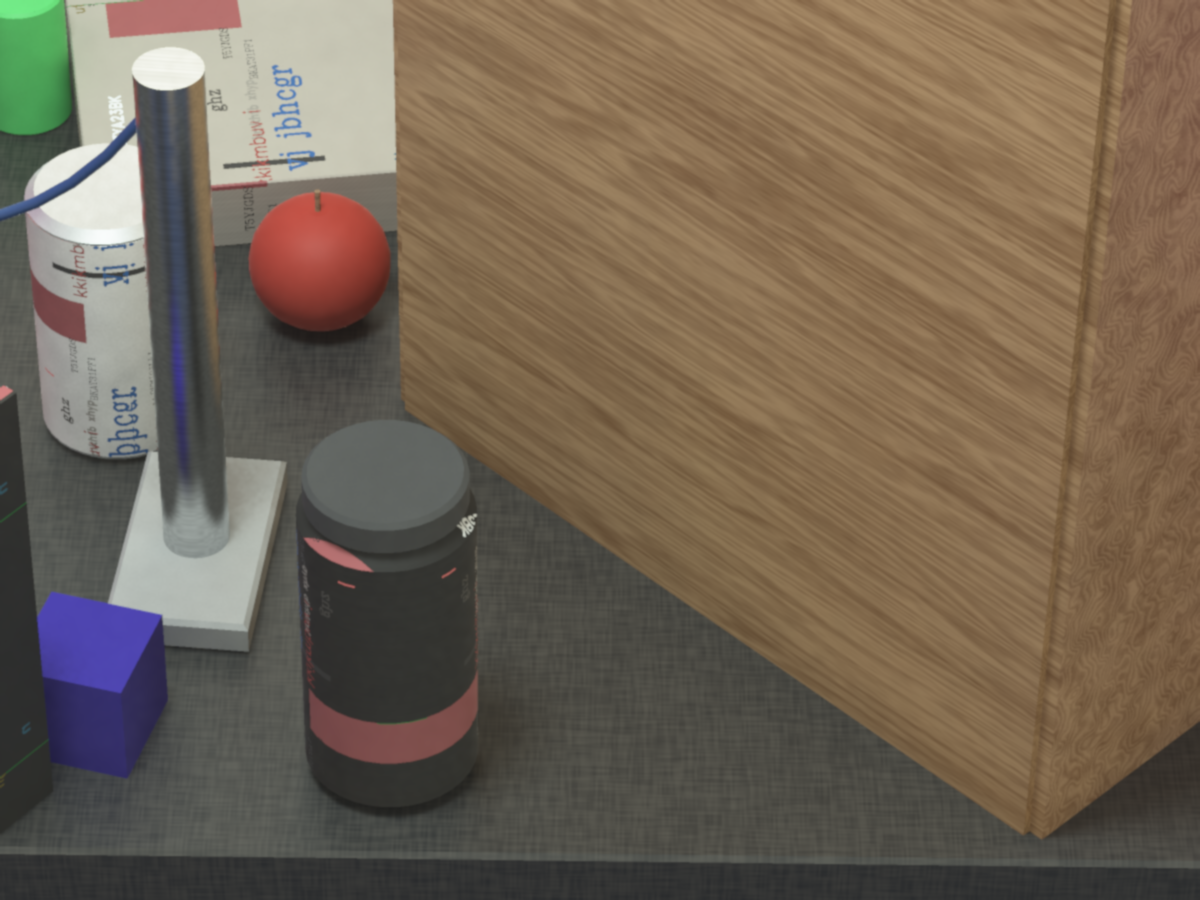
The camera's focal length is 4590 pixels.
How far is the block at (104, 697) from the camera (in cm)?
180.4
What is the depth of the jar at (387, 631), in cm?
184.3
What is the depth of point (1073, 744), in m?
1.742
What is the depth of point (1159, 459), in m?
1.679
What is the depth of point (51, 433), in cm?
193.0
